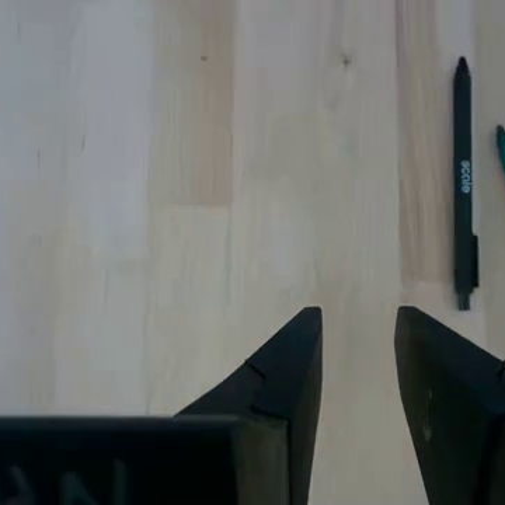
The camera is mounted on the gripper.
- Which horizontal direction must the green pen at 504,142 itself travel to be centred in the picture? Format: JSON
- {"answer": "left"}
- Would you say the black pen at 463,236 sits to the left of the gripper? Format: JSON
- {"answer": false}
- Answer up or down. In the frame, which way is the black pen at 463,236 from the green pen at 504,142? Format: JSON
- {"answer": "down"}
